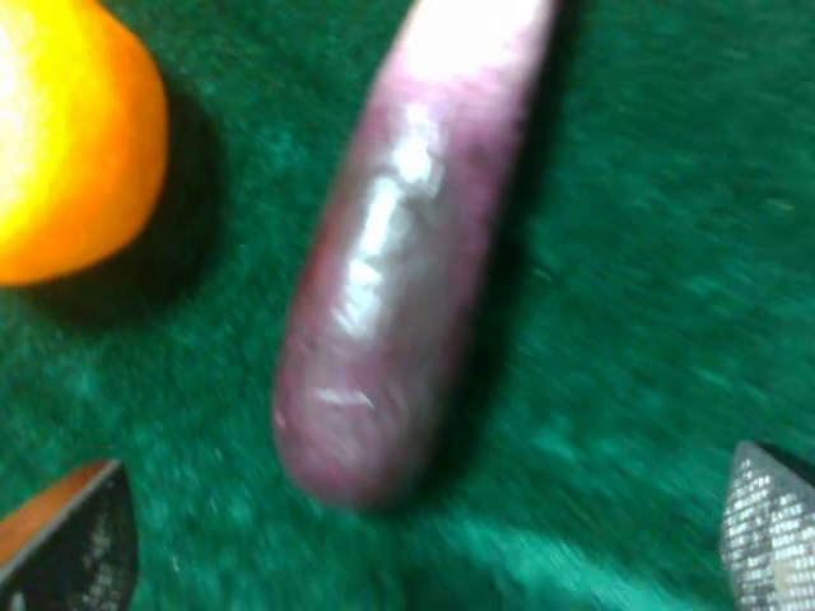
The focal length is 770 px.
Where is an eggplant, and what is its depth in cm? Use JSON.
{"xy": [408, 255], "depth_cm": 16.2}
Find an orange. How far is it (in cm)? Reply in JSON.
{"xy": [63, 140], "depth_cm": 16.2}
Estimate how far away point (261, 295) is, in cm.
20.7
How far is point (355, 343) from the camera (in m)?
0.161
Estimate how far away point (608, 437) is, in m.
0.196
